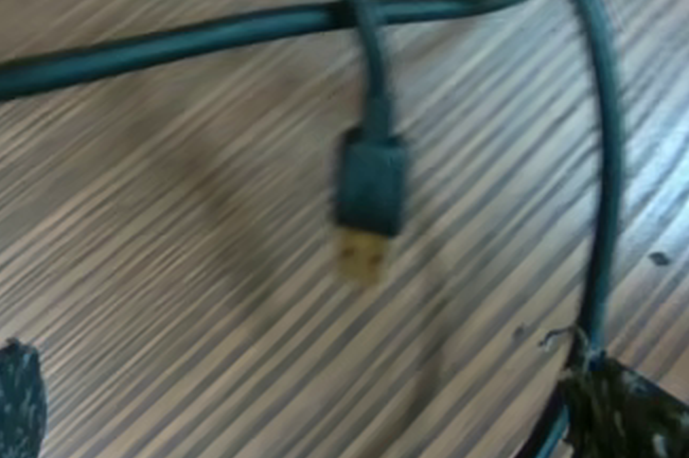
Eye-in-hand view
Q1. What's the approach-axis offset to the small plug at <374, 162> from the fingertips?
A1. Roughly 8 centimetres ahead of the tips.

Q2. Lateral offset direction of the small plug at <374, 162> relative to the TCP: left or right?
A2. Right, that's it.

